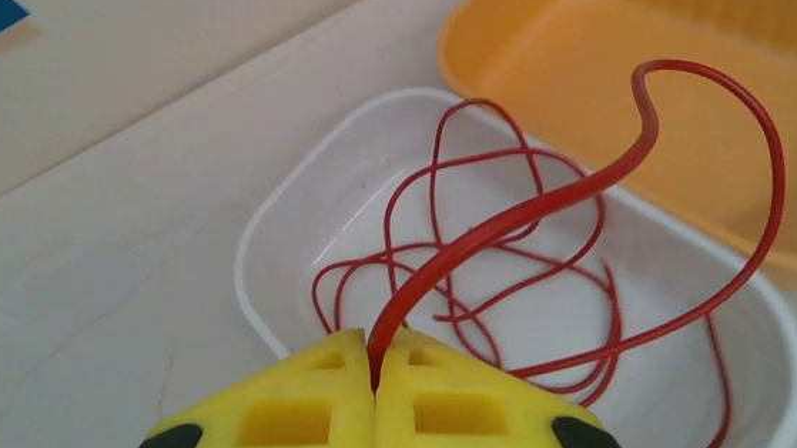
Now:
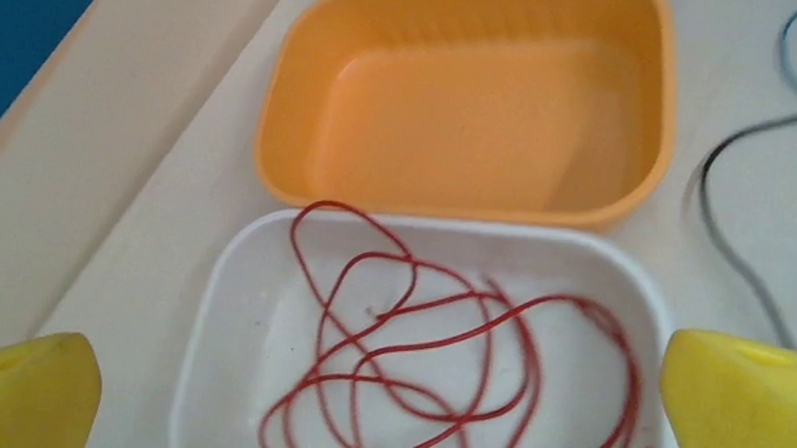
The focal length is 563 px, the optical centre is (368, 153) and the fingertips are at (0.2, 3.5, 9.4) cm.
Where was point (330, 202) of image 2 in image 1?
[494, 105]
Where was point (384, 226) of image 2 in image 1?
[532, 152]
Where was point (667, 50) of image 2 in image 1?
out of view
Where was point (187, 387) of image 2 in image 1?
[280, 197]
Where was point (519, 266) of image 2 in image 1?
[649, 267]
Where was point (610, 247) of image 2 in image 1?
[776, 297]
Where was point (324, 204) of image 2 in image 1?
[487, 104]
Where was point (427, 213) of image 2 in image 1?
[583, 161]
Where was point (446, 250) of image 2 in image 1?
[581, 215]
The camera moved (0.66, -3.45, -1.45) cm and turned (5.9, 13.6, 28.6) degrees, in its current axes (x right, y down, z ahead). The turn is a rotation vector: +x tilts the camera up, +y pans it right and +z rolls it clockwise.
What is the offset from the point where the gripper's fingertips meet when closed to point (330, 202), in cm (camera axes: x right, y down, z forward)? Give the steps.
Match in image 1: (494, 105)
Lens distortion: small
Corrected for the turn = (494, 105) rotated by (-5.9, -13.6, -28.6) degrees = (340, 141)
Parallax in y = 141 - 202 = -61 px
Pixels from centre = 141 - 153 = -12 px
Depth = (focal length * move down - pixels from centre * move ahead) / parallax = (563 * (-3.45) - (-12) * (-1.45)) / (-61) = (-1942.35 - 17.4) / (-61) = -1959.75 / (-61) = 32.1 cm
Right of the camera = (x - centre x) * depth / focal length = (330 - 368) * 32.1 / 563 = -2.2 cm
Down from the camera = (y - centre y) * depth / focal length = (202 - 153) * 32.1 / 563 = 2.8 cm
Offset = (right, down, depth) - fingertips = (-2.2, 2.8, 32.1) - (0.2, 3.5, 9.4) = (-2.4, -0.7, 22.7) cm
If I closed now, would that point be between the fingertips? no
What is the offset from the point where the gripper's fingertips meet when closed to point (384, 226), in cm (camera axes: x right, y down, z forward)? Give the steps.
Match in image 1: (532, 152)
Lens distortion: small
Corrected for the turn = (532, 152) rotated by (-5.9, -13.6, -28.6) degrees = (393, 163)
Parallax in y = 163 - 226 = -63 px
Pixels from centre = 163 - 153 = 10 px
Depth = (focal length * move down - pixels from centre * move ahead) / parallax = (563 * (-3.45) - 10 * (-1.45)) / (-63) = (-1942.35 - (-14.5)) / (-63) = -1927.85 / (-63) = 30.6 cm
Right of the camera = (x - centre x) * depth / focal length = (384 - 368) * 30.6 / 563 = 0.9 cm
Down from the camera = (y - centre y) * depth / focal length = (226 - 153) * 30.6 / 563 = 4.0 cm
Offset = (right, down, depth) - fingertips = (0.9, 4.0, 30.6) - (0.2, 3.5, 9.4) = (0.7, 0.5, 21.2) cm
If I closed now, would that point be between the fingertips? no
